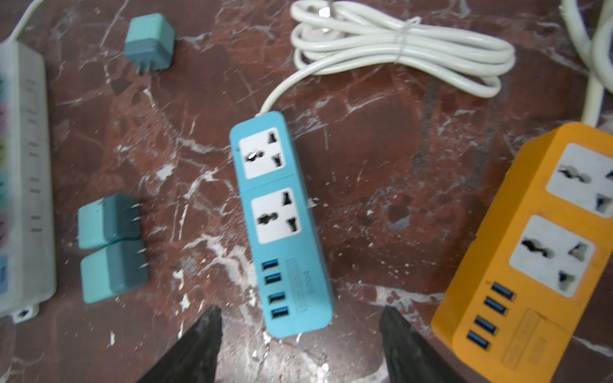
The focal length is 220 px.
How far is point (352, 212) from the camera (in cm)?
18.6
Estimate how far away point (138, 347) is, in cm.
20.2
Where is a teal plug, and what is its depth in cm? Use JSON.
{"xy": [150, 40], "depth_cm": 23.0}
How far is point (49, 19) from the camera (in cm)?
31.2
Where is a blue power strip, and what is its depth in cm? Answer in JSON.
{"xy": [297, 296], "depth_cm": 15.4}
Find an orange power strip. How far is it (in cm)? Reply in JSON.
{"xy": [522, 286], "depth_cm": 13.0}
